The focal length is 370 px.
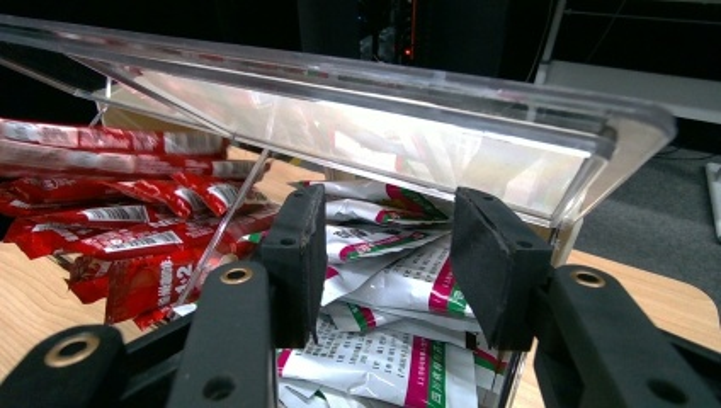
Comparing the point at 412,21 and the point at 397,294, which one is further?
the point at 412,21

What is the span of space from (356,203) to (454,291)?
5.7cm

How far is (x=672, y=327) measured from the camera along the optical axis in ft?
1.146

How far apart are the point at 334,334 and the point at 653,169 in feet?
6.307

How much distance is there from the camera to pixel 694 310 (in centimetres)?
36.2

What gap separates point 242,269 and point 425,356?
0.316ft

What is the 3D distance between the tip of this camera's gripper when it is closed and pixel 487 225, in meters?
0.036

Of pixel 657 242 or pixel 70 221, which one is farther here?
pixel 657 242

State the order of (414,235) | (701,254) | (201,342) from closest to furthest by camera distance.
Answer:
(201,342) → (414,235) → (701,254)

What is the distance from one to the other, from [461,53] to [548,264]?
70.09 inches

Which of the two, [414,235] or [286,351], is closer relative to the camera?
[286,351]

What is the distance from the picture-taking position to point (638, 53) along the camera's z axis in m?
1.521

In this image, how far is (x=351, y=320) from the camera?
0.149 meters

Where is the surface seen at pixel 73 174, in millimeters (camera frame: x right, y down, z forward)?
(-159, -16, 204)

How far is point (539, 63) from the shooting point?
154.3cm

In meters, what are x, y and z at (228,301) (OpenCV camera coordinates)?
(-0.022, 0.017, 0.062)

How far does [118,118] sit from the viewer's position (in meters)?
0.236

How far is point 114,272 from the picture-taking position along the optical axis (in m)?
0.143

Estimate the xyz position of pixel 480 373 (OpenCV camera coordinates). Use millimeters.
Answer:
(47, 66, 143)

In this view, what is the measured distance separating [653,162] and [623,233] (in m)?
0.552

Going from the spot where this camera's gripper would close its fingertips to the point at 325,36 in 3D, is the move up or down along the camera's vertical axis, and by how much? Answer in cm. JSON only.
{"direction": "up", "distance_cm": 59.5}

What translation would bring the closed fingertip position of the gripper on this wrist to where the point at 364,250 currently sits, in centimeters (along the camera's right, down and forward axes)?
(-0.7, 1.1, 2.9)

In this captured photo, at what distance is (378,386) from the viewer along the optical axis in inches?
4.96

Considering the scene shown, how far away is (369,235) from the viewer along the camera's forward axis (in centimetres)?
15.5

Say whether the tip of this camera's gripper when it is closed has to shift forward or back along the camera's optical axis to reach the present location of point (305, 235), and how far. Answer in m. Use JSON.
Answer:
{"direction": "back", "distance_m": 0.036}

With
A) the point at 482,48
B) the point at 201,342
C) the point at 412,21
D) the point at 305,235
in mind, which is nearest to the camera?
the point at 201,342

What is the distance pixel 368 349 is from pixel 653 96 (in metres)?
1.773
